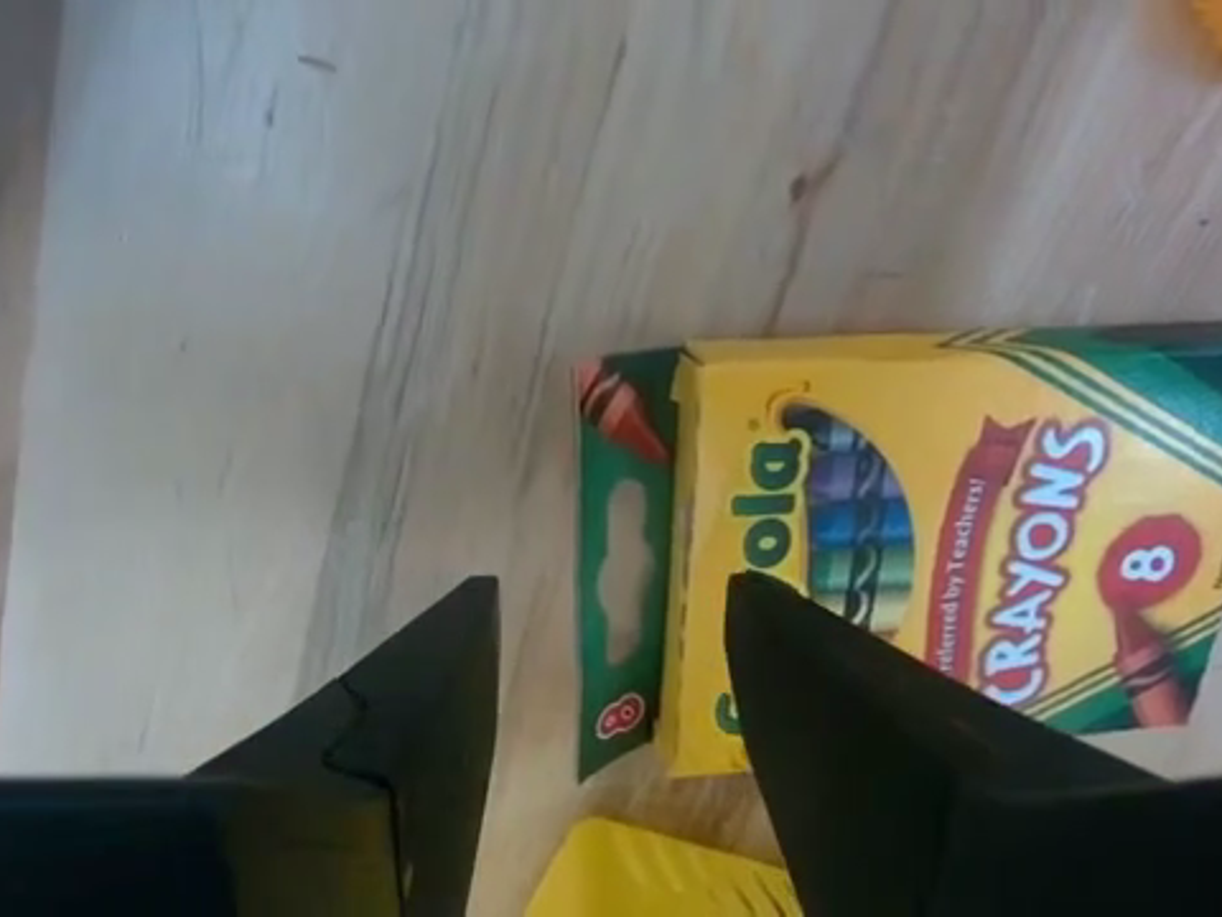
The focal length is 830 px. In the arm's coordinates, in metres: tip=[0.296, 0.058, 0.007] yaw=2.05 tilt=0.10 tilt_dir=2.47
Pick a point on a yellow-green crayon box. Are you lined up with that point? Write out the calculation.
Yellow-green crayon box: at (991, 485)
Where the gripper would land: (601, 552)
Gap right in the image ≈ 0.058 m
Gap up in the image ≈ 0.010 m
Image right, in the arm's axes = (cos(yaw), sin(yaw)) = (cos(2.05), sin(2.05)) = (-0.461, 0.887)
Image up, in the arm's axes = (-sin(yaw), cos(yaw)) = (-0.887, -0.461)
Move = gap right · image right + gap up · image up = 0.058 · (-0.461, 0.887) + 0.010 · (-0.887, -0.461) = (-0.036, 0.047) m
New position = tip + move = (0.296, 0.058) + (-0.036, 0.047) = (0.260, 0.105) m
Distance to move = √((-0.036)² + 0.047²) = 0.059 m
Lined up (within 0.02 m)? 0.059 ≥ 0.02, so no
